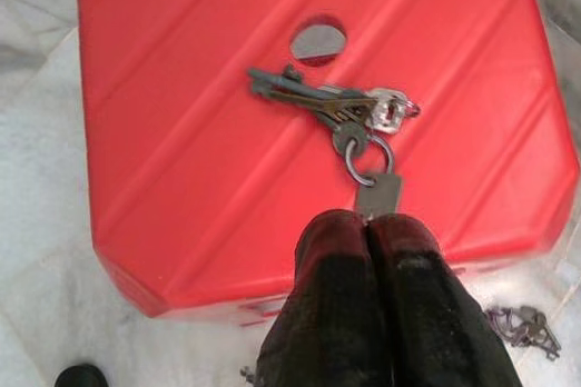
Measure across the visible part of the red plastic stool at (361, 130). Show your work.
True size ≈ 26.2 cm
Edges: (87, 130), (568, 130)
Size in the image = 568 - 87 = 481 px
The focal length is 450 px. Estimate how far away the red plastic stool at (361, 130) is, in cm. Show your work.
Depth = focal length × true size / size in the image = 450 × 26.2 / 481 = 24.5 cm
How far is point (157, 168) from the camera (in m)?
0.235
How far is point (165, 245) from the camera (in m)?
0.228
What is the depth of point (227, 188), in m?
0.234
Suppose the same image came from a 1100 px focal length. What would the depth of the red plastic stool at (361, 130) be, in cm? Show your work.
Depth = focal length × true size / size in the image = 1100 × 26.2 / 481 = 59.9 cm
